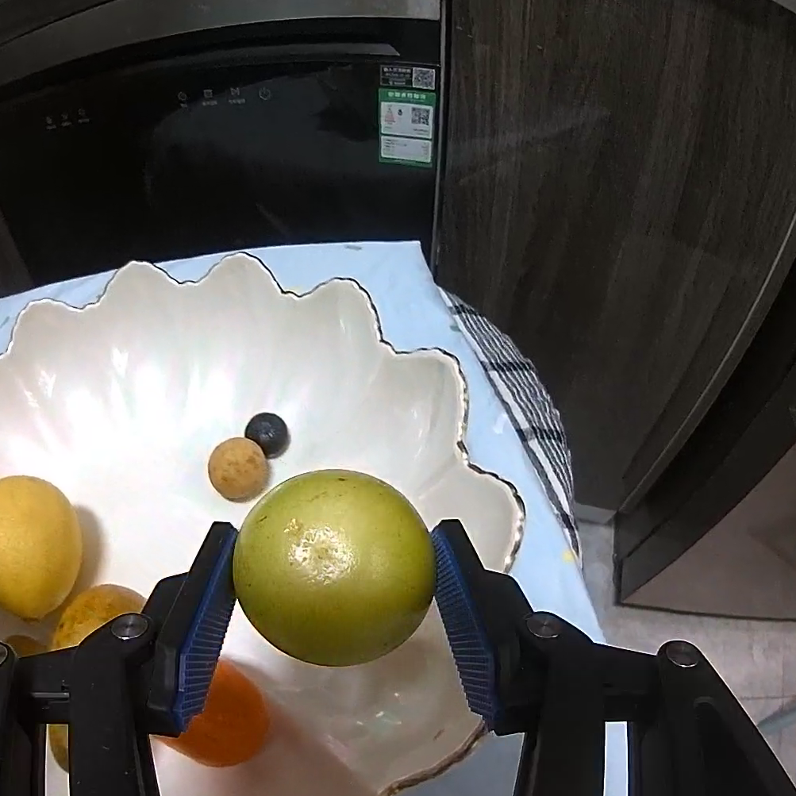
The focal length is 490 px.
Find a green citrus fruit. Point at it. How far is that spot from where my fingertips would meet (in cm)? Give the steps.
Where the fingertips would meet: pixel (338, 538), depth: about 12.9 cm
Green citrus fruit: pixel (335, 567), depth: about 9.1 cm
Ahead = object depth - fingertip depth = 9.1 - 12.9 = -3.8 cm
Right of the fingertips: about -0.1 cm
Down from the fingertips: about -0.5 cm
Straight-line distance = sqrt(ahead^2 + right^2 + down^2) = sqrt((-3.8)^2 + (-0.1)^2 + (-0.5)^2) = 3.8 cm
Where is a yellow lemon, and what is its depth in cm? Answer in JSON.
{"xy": [25, 546], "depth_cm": 15.5}
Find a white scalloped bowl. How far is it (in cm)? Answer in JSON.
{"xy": [137, 365], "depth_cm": 24.3}
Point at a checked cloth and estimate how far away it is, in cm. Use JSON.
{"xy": [526, 404], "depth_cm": 25.1}
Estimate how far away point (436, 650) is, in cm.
13.4
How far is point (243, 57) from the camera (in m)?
0.320
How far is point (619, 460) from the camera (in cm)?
53.7
